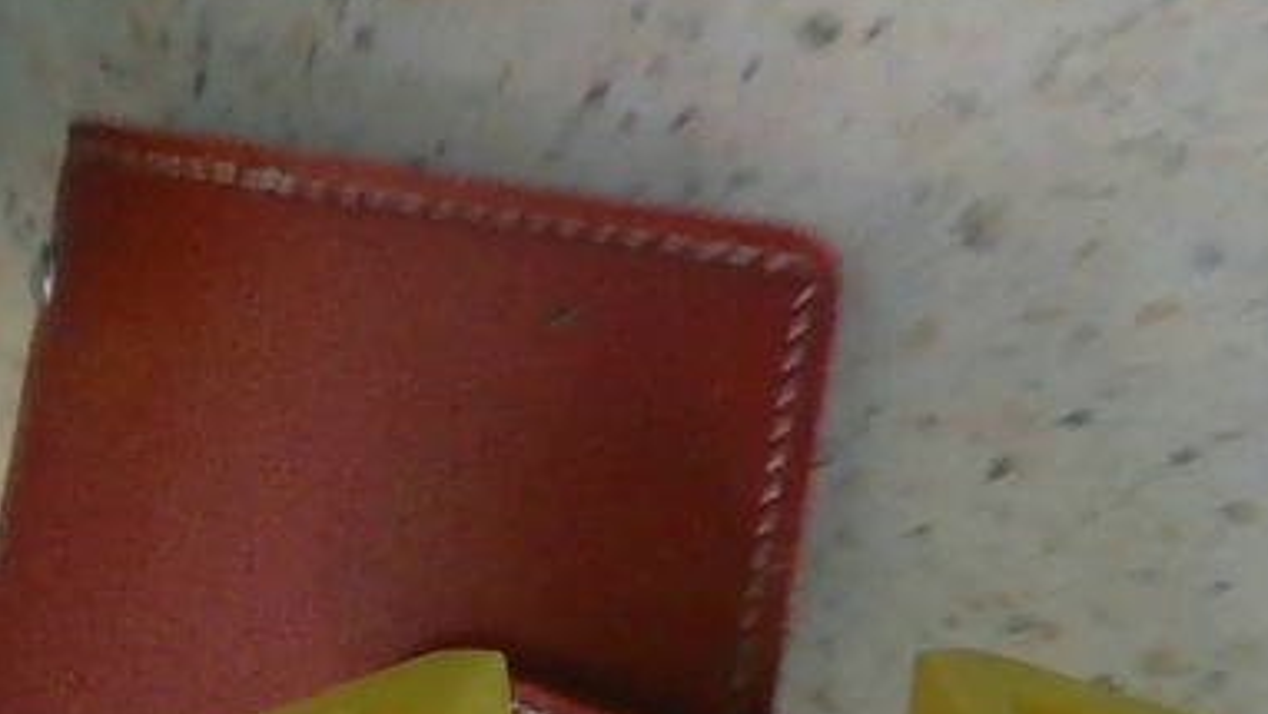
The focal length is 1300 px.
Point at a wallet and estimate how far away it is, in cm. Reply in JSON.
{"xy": [363, 416], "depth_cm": 11.7}
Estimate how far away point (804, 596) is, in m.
0.125
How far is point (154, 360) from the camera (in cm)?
12.1
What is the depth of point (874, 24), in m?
0.125
